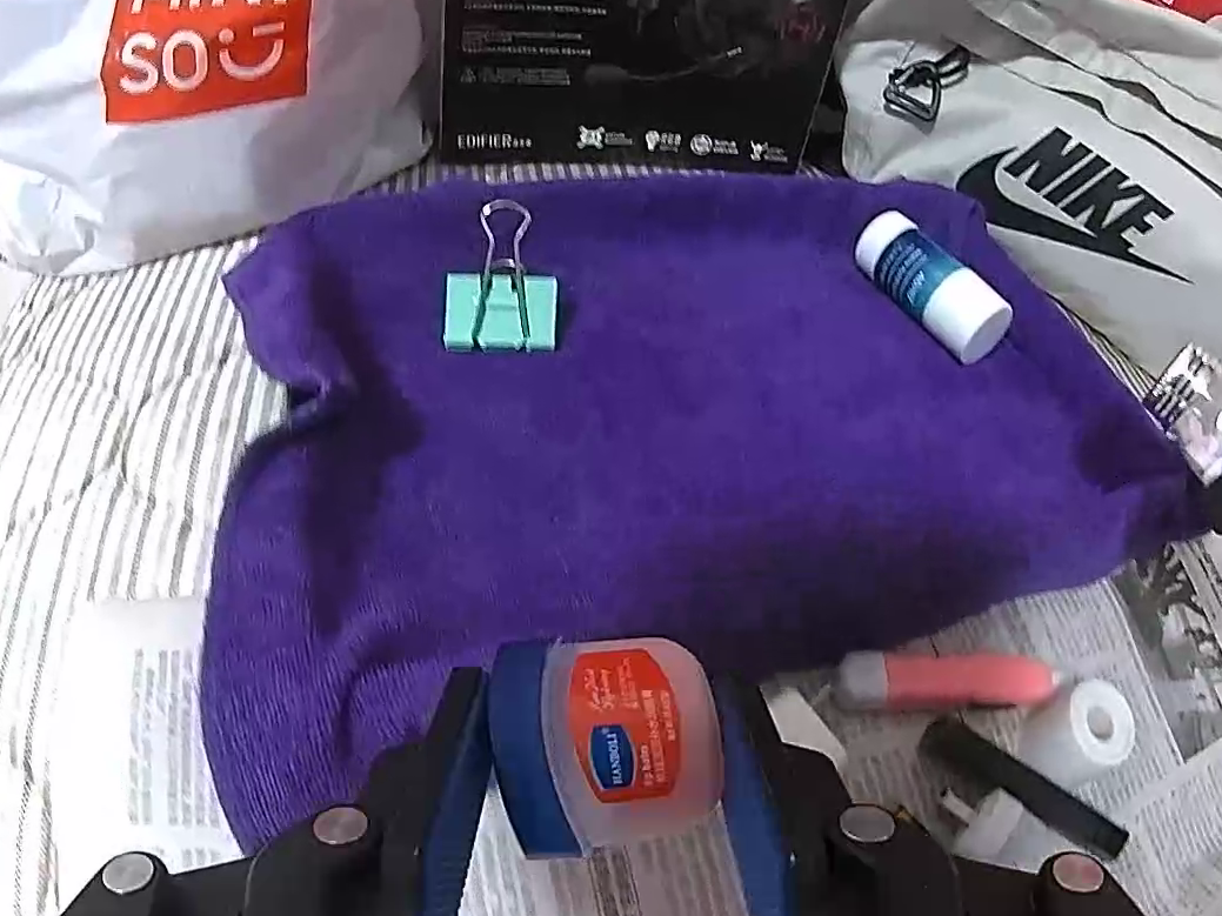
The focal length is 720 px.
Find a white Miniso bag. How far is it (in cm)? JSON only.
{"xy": [197, 46], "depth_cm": 19.7}
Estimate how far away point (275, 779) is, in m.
0.135
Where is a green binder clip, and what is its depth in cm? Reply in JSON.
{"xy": [483, 316], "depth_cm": 25.7}
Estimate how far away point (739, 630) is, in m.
0.206
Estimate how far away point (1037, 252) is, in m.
0.336
